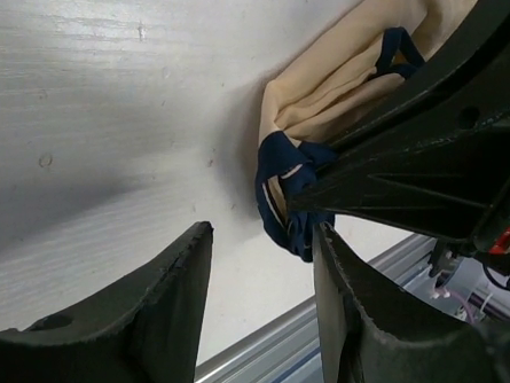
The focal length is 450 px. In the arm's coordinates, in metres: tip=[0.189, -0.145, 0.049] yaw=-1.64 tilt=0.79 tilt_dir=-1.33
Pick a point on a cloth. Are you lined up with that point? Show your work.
Cloth: at (366, 56)
Going straight down, the gripper lands at: (188, 168)
Error right in the picture ≈ 0.090 m
Error up in the picture ≈ 0.024 m
Picture right, in the arm's axes = (cos(yaw), sin(yaw)) = (cos(-1.64), sin(-1.64)) = (-0.069, -0.998)
Picture up, in the arm's axes = (-sin(yaw), cos(yaw)) = (0.998, -0.069)
Move = error right * picture right + error up * picture up = 0.090 * (-0.069, -0.998) + 0.024 * (0.998, -0.069) = (0.018, -0.091) m
Goal = tip + move = (0.189, -0.145) + (0.018, -0.091) = (0.207, -0.236) m
Distance to move = sqrt(0.018^2 + (-0.091)^2) = 0.093 m
Lined up (within 0.02 m)? 0.093 >= 0.02, so no
